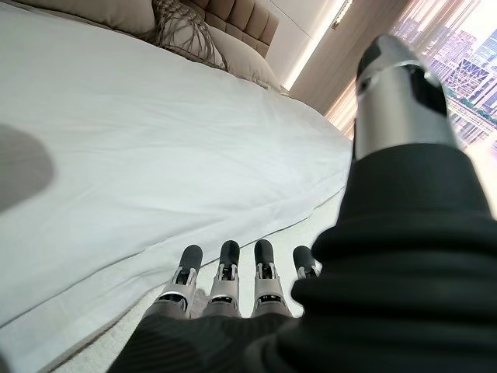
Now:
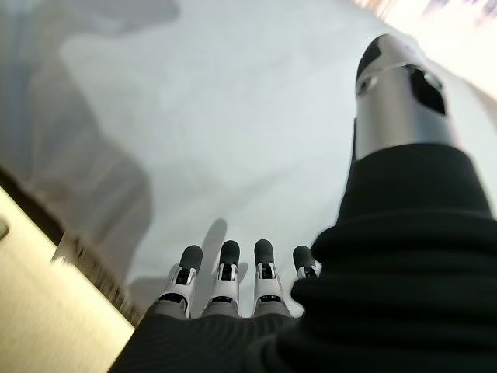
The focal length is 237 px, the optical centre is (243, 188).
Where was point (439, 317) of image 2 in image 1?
on the gripper
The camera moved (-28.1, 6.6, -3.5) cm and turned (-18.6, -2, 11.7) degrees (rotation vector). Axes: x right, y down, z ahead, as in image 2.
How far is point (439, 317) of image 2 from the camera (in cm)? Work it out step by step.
Match in image 1: it moves with the camera, so can't triangulate
Depth by eye ≈ 4.4 cm
